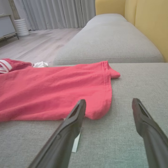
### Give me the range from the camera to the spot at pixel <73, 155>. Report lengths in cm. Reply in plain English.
The range from the camera to the spot at pixel <73, 155> is 14.7 cm.

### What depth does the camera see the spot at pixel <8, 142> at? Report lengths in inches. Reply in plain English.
The spot at pixel <8, 142> lies at roughly 7.1 in from the camera.

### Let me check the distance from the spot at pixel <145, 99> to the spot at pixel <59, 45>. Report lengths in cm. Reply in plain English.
The distance separating the spot at pixel <145, 99> and the spot at pixel <59, 45> is roughly 204.2 cm.

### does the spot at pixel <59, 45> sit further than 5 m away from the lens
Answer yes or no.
No

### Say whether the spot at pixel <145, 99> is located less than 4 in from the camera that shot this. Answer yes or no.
No

